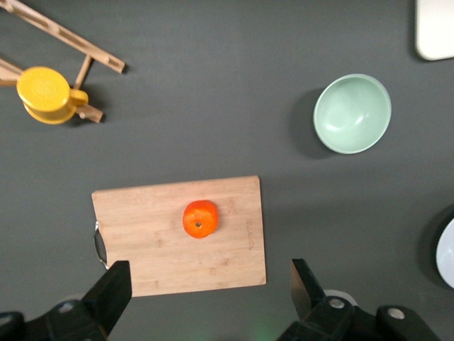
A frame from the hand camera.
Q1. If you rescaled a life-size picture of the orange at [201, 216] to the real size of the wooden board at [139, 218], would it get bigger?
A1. yes

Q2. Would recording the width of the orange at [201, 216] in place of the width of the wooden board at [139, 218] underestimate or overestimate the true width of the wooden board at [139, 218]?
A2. underestimate

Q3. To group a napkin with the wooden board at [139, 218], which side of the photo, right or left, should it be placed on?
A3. left

